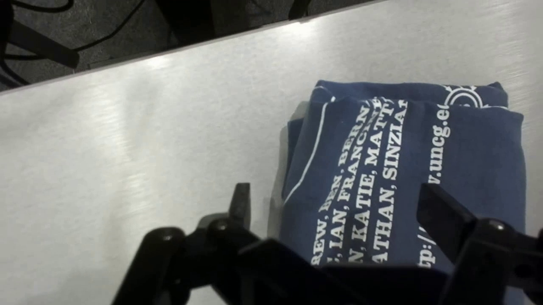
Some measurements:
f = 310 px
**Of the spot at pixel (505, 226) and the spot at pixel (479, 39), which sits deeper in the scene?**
spot at pixel (479, 39)

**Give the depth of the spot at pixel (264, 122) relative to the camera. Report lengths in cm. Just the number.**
23

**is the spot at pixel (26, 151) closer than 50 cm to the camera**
Yes

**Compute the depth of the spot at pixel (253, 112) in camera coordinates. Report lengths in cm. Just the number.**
23

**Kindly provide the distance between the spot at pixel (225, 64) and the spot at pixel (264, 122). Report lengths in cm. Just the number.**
5

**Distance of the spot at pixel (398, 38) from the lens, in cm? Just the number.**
24

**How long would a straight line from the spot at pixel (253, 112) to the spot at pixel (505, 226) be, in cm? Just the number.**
16

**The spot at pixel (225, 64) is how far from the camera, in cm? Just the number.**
23

